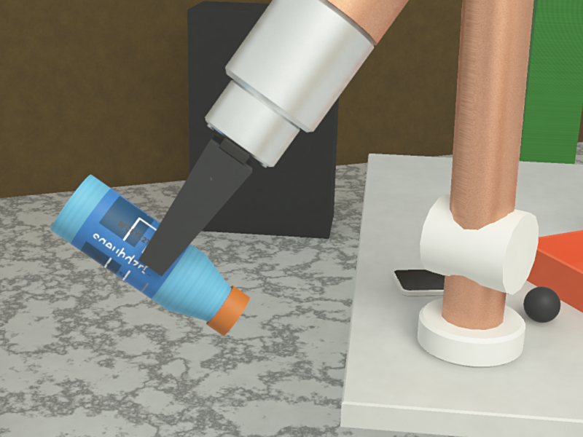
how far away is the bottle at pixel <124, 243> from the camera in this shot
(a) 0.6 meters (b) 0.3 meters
a
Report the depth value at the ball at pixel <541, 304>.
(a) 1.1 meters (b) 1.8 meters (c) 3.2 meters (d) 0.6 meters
a
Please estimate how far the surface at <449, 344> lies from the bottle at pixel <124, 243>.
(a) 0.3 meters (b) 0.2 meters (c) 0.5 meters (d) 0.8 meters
c
